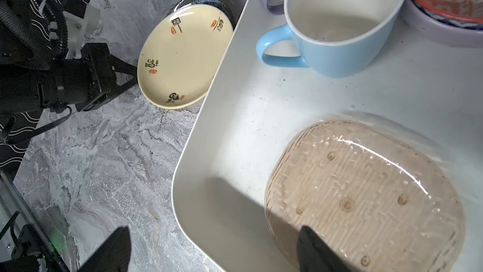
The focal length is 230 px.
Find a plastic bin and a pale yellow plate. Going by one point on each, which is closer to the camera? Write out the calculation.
Plastic bin: at (215, 130), depth ≈ 27.6 cm
Pale yellow plate: at (183, 56), depth ≈ 36.4 cm
Compare the depths: 27.6 < 36.4
Closer: plastic bin
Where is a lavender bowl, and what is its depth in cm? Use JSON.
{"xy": [462, 32], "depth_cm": 16.5}
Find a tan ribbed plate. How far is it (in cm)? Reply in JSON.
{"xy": [366, 190], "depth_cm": 22.2}
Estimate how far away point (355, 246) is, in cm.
21.6
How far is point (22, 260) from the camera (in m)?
0.397
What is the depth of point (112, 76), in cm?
31.3
